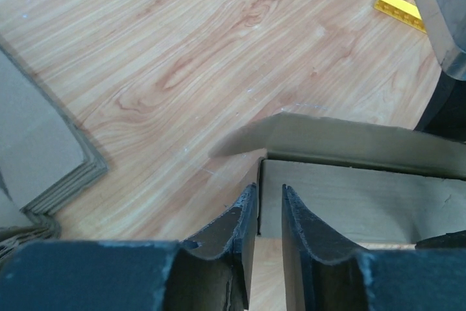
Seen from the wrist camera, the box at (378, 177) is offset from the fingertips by 7.7 cm to the right.
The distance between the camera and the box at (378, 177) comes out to 19.7 cm.
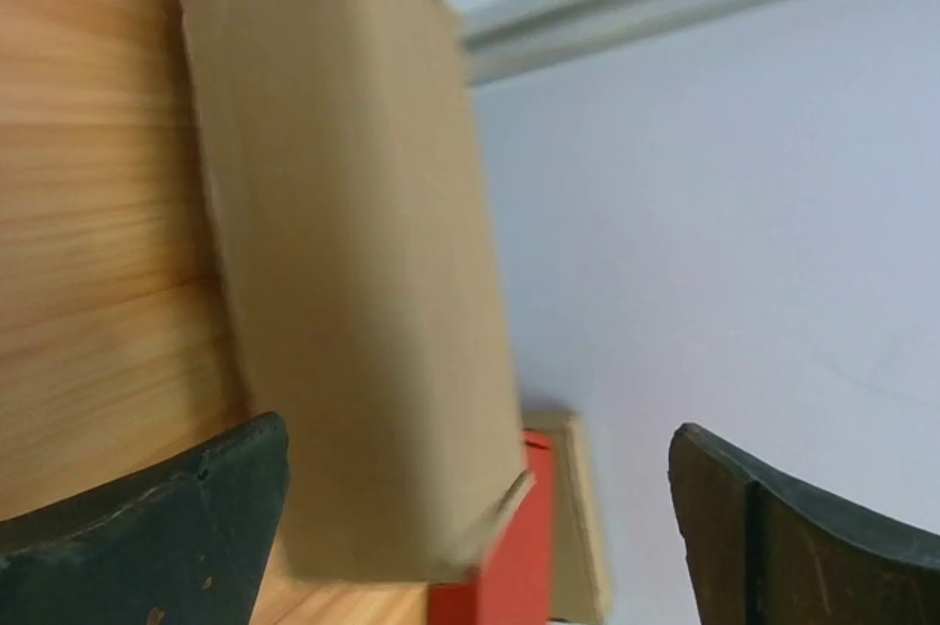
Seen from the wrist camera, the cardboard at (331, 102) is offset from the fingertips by 3.7 cm to the left.
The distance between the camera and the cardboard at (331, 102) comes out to 15.8 cm.
